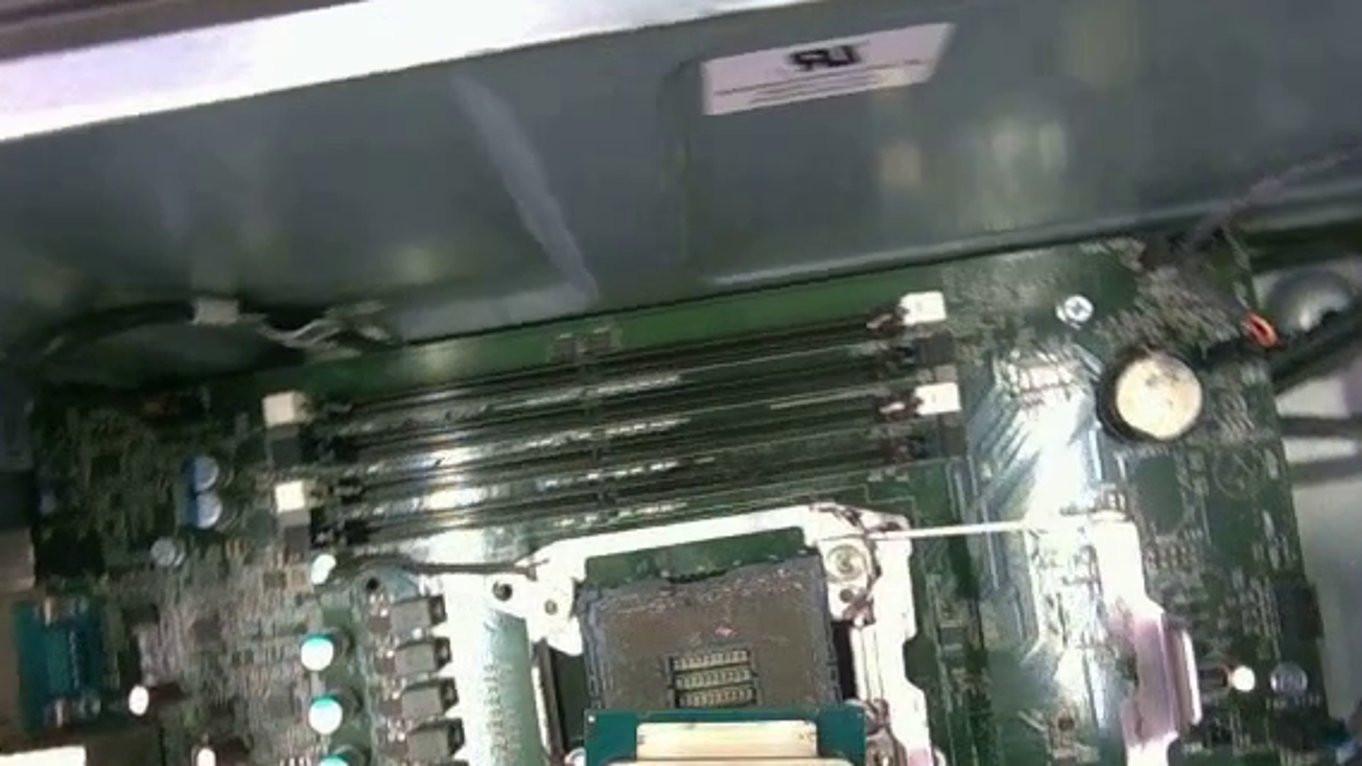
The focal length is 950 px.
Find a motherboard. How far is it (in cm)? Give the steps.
Location: (965, 501)
Edge pixels: (35, 740), (1310, 597)
Span in the image = sqrt((1310 - 35)^2 + (740 - 597)^2) = 1283 px
True span: about 29.8 cm
Distance from the camera = focal length * true span / span in the image = 950 * 29.8 / 1283 = 22.1 cm
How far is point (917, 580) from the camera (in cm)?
22.8
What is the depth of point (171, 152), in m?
0.10
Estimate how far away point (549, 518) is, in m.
0.23
